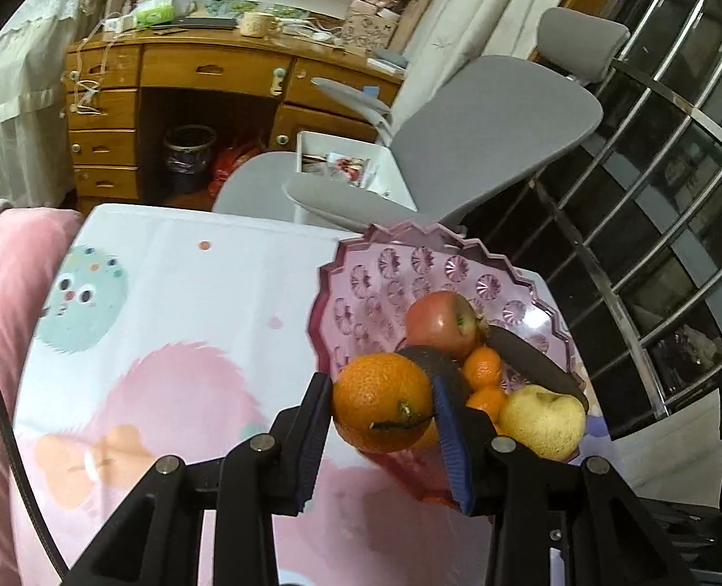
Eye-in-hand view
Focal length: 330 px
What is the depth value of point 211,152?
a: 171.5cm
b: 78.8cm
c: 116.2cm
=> c
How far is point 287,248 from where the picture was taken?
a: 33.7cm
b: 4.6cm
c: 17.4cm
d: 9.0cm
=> a
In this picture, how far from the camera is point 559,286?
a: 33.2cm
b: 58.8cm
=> b
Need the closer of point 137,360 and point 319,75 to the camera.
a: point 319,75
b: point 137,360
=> b
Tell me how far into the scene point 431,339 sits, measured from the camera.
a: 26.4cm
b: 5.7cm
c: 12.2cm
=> a
